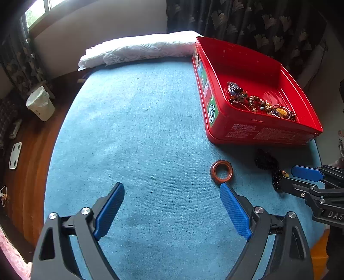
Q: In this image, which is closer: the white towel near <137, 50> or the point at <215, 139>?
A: the point at <215, 139>
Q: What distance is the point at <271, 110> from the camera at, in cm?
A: 20.2 cm
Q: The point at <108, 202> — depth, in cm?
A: 7.9 cm
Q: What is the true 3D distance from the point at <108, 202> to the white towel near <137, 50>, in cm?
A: 30.7 cm
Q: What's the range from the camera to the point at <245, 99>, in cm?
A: 20.8 cm
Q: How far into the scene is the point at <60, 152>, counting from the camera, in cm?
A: 15.5 cm
